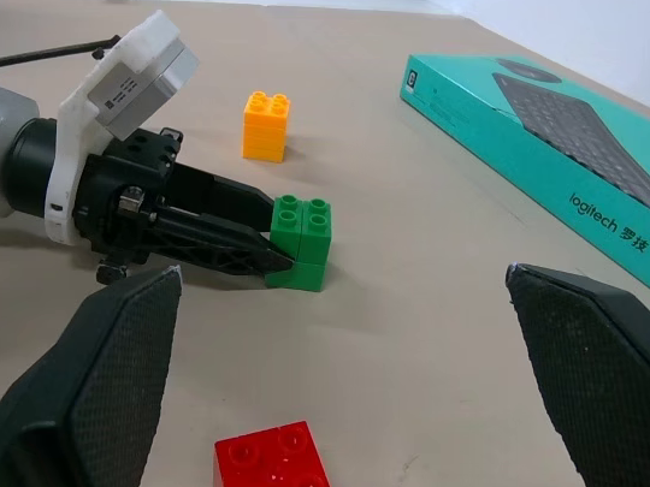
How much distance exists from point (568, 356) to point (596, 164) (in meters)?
0.29

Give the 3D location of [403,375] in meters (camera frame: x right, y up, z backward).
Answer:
(0.036, -0.060, -0.220)

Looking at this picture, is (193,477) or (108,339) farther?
(193,477)

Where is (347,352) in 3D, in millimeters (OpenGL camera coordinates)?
(10, -51, -224)

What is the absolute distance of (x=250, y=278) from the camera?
24.8 centimetres

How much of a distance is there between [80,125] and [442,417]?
197mm

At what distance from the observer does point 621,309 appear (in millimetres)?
75

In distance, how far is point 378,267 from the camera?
10.83 inches

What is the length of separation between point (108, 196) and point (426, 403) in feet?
0.55

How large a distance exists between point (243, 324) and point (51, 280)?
0.10 meters

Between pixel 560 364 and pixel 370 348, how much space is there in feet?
0.49

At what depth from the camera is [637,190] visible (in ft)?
1.01

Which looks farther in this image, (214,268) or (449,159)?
(449,159)

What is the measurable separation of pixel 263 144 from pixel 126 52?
6.47 inches

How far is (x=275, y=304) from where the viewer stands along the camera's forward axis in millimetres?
238

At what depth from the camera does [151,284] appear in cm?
8.3

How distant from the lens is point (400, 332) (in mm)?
240

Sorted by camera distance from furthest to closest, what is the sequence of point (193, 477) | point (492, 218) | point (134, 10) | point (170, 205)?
1. point (134, 10)
2. point (492, 218)
3. point (170, 205)
4. point (193, 477)

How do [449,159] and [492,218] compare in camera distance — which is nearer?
[492,218]

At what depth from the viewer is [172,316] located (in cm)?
9.3

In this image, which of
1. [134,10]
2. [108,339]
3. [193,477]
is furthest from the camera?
[134,10]

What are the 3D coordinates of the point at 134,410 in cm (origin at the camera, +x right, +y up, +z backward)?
(-3.0, -2.6, -7.2)

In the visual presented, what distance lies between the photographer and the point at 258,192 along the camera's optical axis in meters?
0.25
